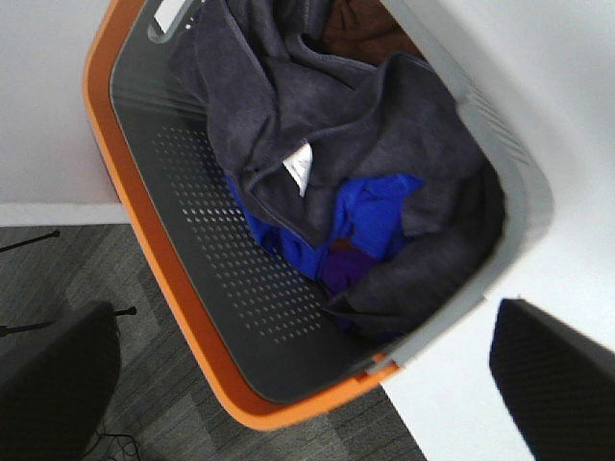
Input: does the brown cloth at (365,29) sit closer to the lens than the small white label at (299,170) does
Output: no
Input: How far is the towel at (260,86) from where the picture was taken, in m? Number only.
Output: 0.437
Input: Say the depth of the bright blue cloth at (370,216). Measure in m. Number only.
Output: 0.412
